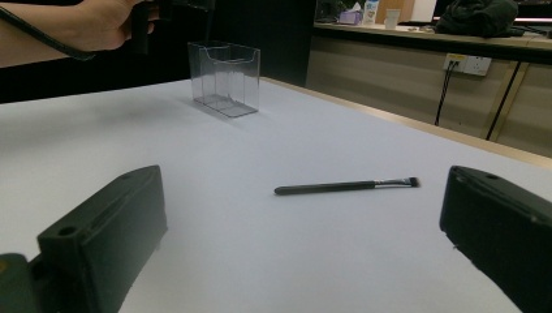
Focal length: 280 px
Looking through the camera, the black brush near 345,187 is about 28 cm away.
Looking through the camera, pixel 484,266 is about 7 cm away.
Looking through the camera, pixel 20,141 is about 36 cm away.
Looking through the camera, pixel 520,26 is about 140 cm away.
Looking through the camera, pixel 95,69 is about 78 cm away.
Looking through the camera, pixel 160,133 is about 39 cm away.
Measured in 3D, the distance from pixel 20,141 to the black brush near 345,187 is 41 cm.
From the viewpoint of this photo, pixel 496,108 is 126 cm away.
